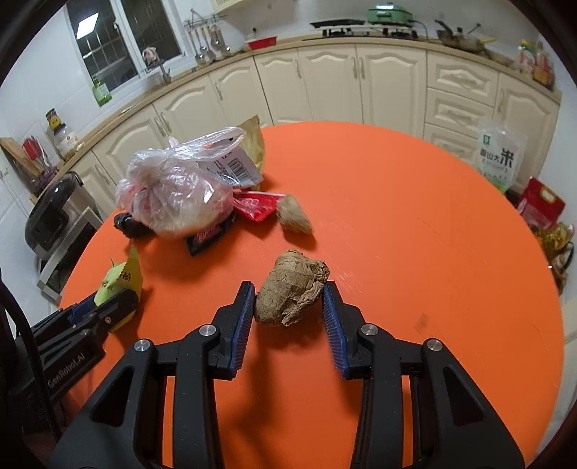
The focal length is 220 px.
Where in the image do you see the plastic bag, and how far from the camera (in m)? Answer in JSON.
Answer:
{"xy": [173, 191], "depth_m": 0.151}

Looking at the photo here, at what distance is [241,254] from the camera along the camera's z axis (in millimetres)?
172

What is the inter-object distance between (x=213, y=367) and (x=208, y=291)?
9.8cm

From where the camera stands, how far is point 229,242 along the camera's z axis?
183mm

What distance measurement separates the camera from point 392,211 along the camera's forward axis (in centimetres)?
16.5

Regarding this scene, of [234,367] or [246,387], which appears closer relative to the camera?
[234,367]

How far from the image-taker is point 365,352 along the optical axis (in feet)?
0.230

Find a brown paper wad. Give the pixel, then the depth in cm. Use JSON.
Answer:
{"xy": [292, 290], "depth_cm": 10.8}

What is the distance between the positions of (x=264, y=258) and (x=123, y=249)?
186 millimetres

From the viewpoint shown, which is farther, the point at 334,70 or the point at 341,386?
the point at 334,70

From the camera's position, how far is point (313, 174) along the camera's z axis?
21.7 centimetres

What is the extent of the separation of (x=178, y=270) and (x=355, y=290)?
0.144 metres

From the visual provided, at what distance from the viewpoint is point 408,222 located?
0.155 metres

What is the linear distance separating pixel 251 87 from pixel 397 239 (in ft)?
5.627

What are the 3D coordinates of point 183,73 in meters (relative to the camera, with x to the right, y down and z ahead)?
(-0.864, -1.357, 1.376)

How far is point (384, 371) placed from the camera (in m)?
0.056

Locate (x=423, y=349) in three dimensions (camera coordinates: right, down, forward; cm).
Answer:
(5.2, 4.3, 6.4)

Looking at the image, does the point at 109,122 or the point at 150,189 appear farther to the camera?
the point at 109,122

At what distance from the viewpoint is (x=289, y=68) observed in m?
1.223
